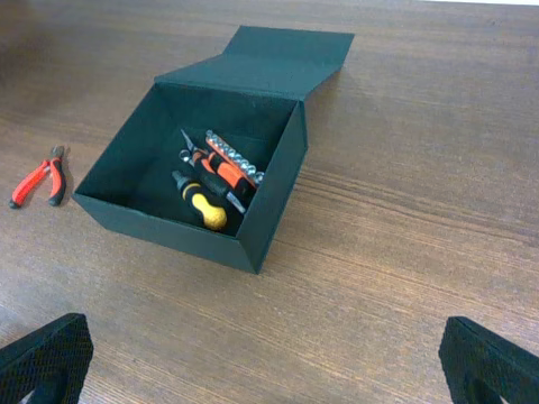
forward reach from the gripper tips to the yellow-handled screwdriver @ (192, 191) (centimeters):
31.9
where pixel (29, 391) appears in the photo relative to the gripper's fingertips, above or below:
below
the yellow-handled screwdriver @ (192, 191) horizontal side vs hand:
left
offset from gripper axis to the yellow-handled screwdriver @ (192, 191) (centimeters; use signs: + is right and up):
(-8.7, -9.5)
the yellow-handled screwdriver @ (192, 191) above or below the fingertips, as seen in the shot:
above
